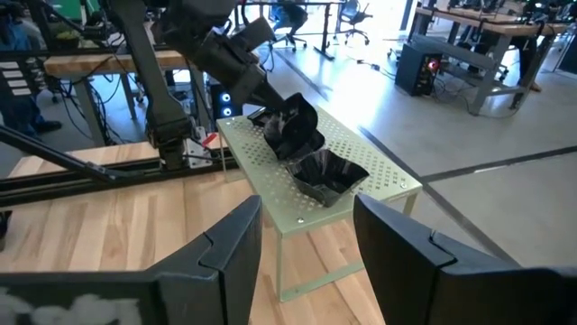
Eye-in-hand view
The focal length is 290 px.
What distance separates point 403,83 from the camera, in millimeters? Use a full sentence.
From the viewpoint of this photo, point 403,83 is 3609 mm away.

Okay, how far behind point 131,299 does point 318,188 sit, in millimeters? Use a full sentence.
The front-to-back separation from point 131,299 back to point 318,188 is 330 mm.

Depth reading at point 130,242, in millimeters? Use a full sentence.
From where the picture was taken, point 130,242 is about 515 mm away.

Is it point 541,18 or point 285,261 that's closer to the camera? Use a full sentence.
The nearer to the camera, of point 541,18 and point 285,261, is point 285,261.

Using depth, how far is point 541,18 from point 403,83, in millimeters? Use a full sentence.
A string stretched from point 541,18 to point 403,83 would measure 1358 mm.

